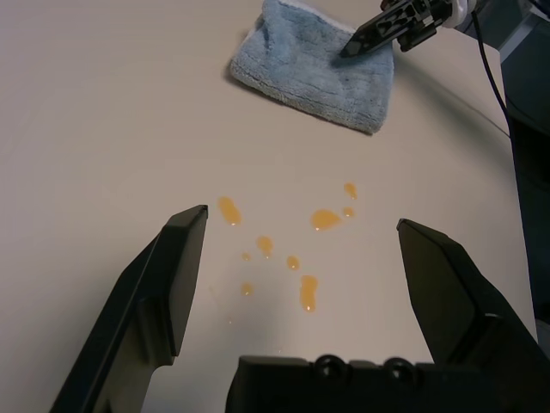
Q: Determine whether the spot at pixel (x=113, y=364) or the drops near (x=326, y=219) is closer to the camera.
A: The spot at pixel (x=113, y=364) is nearer.
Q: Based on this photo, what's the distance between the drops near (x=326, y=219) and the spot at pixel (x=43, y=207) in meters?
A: 0.191 m
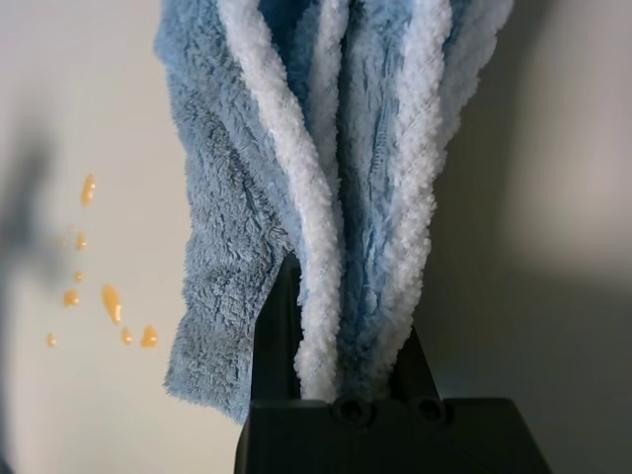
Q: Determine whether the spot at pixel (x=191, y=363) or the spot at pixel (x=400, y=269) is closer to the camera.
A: The spot at pixel (x=400, y=269) is nearer.
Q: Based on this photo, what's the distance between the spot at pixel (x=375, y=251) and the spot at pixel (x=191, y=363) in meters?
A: 0.080 m
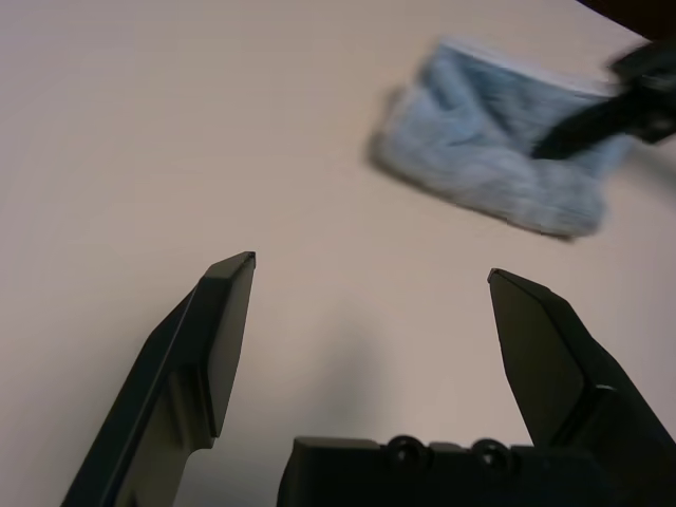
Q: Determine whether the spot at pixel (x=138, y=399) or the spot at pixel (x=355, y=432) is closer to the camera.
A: The spot at pixel (x=138, y=399) is nearer.
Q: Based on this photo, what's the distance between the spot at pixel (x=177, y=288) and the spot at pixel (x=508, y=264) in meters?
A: 0.189 m
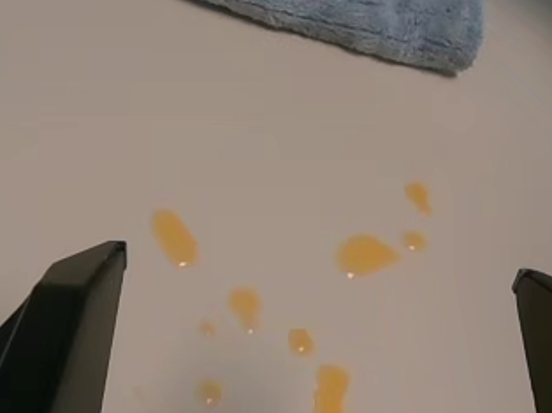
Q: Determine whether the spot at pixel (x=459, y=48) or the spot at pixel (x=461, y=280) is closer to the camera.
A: The spot at pixel (x=461, y=280) is nearer.
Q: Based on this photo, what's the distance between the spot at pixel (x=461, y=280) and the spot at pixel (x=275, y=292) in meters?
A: 0.078 m
